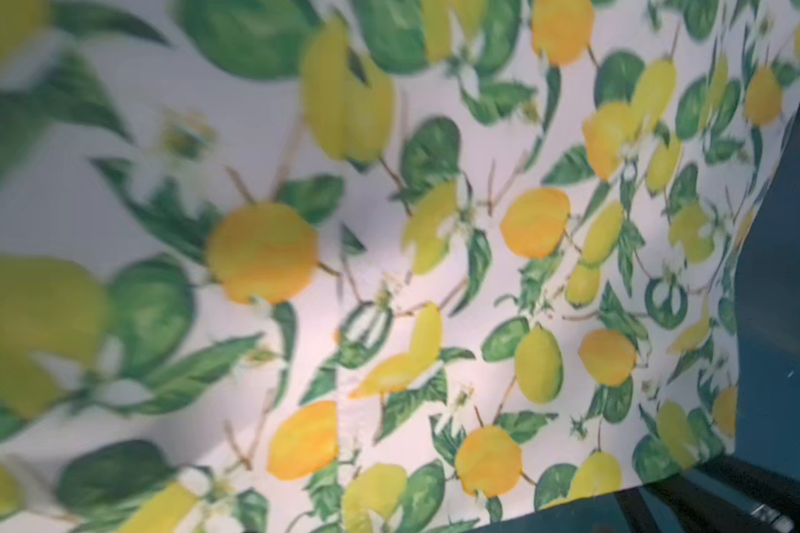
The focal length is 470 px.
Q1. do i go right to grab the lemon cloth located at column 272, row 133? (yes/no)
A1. No.

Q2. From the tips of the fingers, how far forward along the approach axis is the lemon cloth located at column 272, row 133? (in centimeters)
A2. Approx. 3.4 centimeters.

